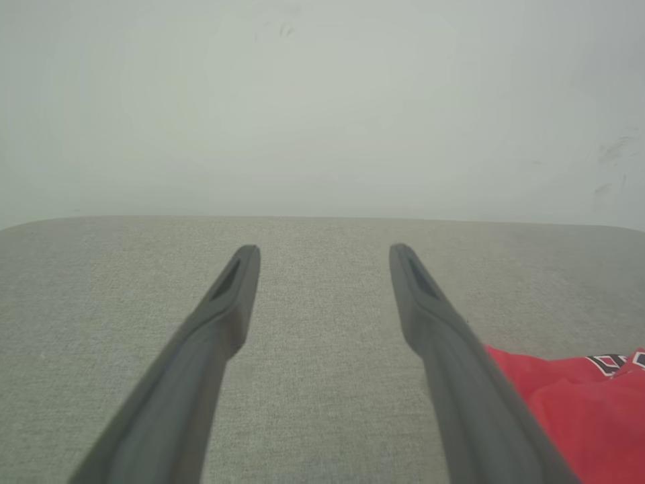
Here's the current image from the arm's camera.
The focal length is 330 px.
**Question:** does pixel column 637, row 456 sit closer to the lens than pixel column 224, row 35 does
**Answer:** yes

**Question:** does pixel column 396, row 62 sit closer to the lens than pixel column 494, row 245 does
**Answer:** no

**Question:** How far back from the lens is pixel column 306, row 117 (cm)? Number only.
**Answer:** 57.9

**Question:** I want to know how far pixel column 622, row 238 is from the camera. [cm] Number only.
**Answer:** 50.4

**Question:** Could you estimate how far pixel column 230, row 113 is from the camera (cm)? Number only.
**Answer:** 56.4

